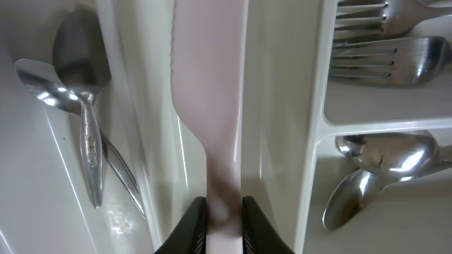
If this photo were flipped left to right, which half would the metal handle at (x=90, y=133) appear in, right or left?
Right.

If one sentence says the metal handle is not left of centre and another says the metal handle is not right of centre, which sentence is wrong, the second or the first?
The first.

